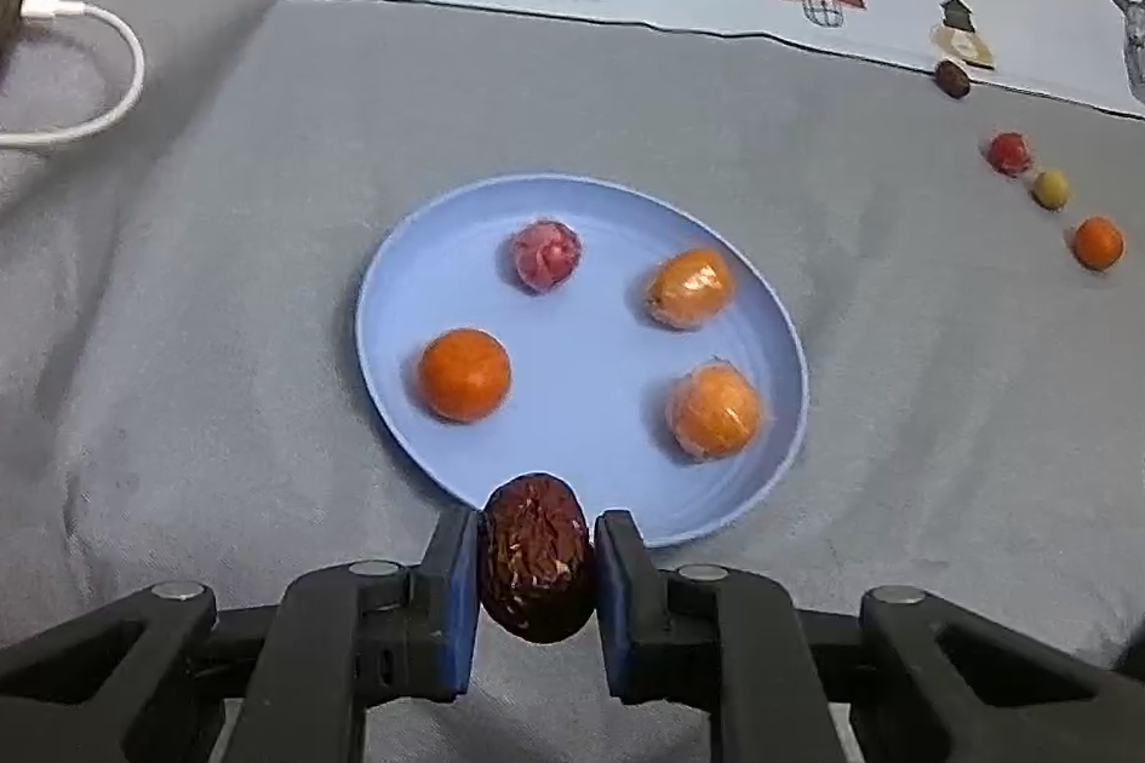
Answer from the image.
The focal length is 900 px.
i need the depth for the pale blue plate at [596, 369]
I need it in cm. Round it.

approx. 41cm

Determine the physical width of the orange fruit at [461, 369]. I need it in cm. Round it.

approx. 4cm

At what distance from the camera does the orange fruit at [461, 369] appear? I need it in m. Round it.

approx. 0.36m

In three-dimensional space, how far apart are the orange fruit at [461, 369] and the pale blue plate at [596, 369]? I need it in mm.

approx. 74mm

